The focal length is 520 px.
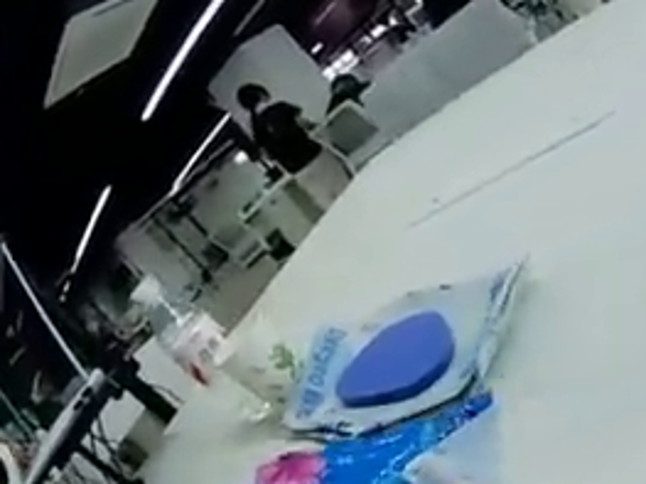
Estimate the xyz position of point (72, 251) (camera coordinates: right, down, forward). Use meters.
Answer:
(-2.901, 0.076, 5.449)

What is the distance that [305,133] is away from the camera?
3.706 m

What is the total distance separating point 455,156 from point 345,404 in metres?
0.458

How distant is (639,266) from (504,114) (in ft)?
1.698

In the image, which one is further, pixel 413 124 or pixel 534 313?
pixel 413 124

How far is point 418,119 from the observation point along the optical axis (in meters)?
1.266

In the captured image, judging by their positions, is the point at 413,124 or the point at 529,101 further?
the point at 413,124

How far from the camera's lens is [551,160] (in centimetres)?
44.5

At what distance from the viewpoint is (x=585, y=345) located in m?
0.230

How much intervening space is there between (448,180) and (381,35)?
11.123ft

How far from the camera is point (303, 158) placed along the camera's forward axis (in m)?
3.802

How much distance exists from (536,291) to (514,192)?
173 millimetres

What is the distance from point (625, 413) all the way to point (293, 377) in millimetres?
309

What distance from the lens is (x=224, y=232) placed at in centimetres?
532.4

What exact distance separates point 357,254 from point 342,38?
129.55 inches

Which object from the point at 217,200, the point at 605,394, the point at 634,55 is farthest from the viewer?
the point at 217,200

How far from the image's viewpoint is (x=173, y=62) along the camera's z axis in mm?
4613

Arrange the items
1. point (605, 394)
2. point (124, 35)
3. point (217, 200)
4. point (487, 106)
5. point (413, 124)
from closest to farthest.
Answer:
point (605, 394) < point (487, 106) < point (413, 124) < point (124, 35) < point (217, 200)

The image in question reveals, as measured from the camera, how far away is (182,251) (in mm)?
5397

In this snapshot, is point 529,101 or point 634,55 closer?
point 634,55

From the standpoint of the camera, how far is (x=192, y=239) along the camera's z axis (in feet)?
17.688

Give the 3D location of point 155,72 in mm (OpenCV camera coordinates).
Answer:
(-1694, -1647, 4730)

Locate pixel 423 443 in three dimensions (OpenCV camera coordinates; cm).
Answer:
(3.2, 6.8, 16.2)
